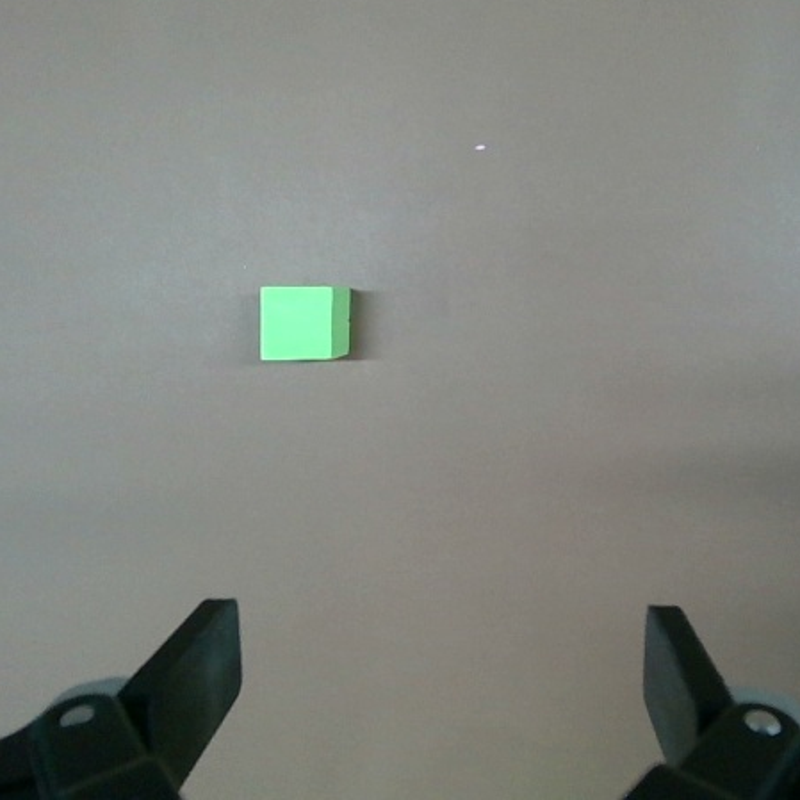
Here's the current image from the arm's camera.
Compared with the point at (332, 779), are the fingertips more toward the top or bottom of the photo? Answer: top
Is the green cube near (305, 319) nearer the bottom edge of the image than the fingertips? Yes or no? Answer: no
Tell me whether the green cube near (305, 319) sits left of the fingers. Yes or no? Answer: yes
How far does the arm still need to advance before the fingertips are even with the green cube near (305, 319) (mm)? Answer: 403
